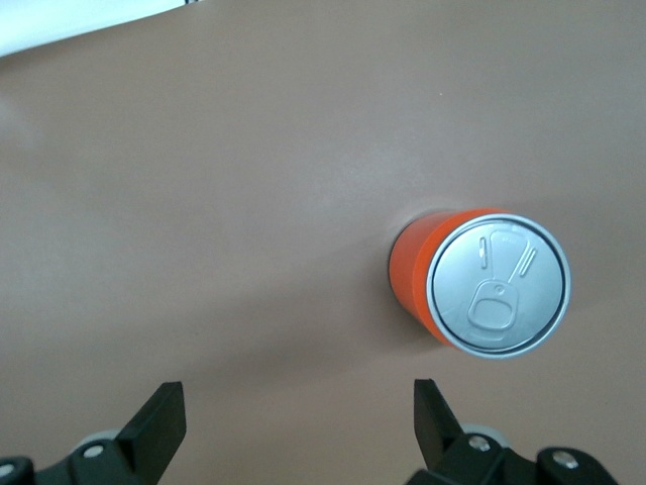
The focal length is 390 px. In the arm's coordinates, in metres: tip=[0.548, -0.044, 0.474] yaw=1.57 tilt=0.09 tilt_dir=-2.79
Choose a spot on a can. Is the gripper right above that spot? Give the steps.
Can: at (479, 293)
Going straight down, the gripper lands at: (325, 270)
Error right in the image ≈ 0.185 m
Error up in the image ≈ -0.011 m
Image right, in the arm's axes = (cos(yaw), sin(yaw)) = (cos(1.57), sin(1.57)) = (0.001, 1.000)
Image up, in the arm's axes = (-sin(yaw), cos(yaw)) = (-1.000, 0.001)
Move = error right · image right + error up · image up = 0.185 · (0.001, 1.000) + (-0.011) · (-1.000, 0.001) = (0.011, 0.185) m
Goal = tip + move = (0.548, -0.044) + (0.011, 0.185) = (0.559, 0.141) m
Length of the move = √(0.011² + 0.185²) = 0.185 m
Lined up (within 0.02 m)? 0.185 ≥ 0.02, so no
